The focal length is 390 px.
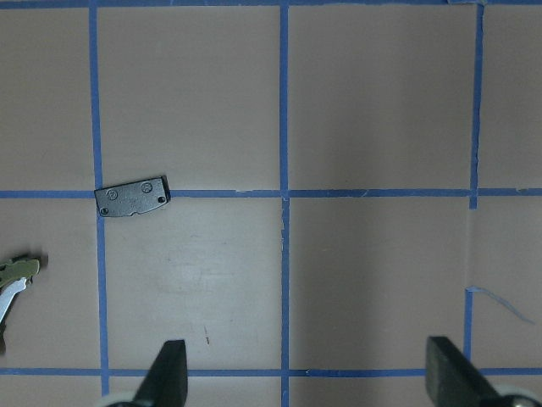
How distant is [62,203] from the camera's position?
1.674 feet

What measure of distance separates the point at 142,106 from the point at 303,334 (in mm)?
362

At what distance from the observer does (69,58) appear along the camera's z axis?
0.50m

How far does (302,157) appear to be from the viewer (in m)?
0.50

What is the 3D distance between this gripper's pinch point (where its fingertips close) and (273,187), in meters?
0.35

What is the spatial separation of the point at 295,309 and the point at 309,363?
7.6 cm

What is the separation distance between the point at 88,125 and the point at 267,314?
1.100 ft

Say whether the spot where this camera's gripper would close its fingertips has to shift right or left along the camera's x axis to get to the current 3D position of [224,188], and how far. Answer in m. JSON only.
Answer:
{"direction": "left", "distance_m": 0.075}

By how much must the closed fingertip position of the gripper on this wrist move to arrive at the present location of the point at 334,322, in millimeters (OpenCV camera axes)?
(68, 97, 358)

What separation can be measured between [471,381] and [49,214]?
53.1 centimetres

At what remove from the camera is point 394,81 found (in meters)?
0.49

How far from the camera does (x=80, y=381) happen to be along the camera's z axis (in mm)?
527

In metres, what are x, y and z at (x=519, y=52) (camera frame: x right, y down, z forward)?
(0.309, -0.192, 0.490)

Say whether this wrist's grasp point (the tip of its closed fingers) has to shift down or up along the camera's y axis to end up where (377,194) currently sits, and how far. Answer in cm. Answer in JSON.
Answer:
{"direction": "up", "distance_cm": 7.1}

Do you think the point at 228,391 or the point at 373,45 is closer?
the point at 373,45

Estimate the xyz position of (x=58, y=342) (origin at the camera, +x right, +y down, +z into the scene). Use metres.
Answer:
(-0.287, 0.184, 0.524)

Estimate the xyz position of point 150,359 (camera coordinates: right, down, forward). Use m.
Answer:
(-0.164, 0.206, 0.524)

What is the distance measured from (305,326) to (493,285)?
0.825 ft

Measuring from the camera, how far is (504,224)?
50.6cm

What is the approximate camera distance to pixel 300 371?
1.716 feet

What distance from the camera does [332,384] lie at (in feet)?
1.72

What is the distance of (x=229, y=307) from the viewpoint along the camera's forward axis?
0.52 meters

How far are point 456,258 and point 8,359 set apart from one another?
611mm
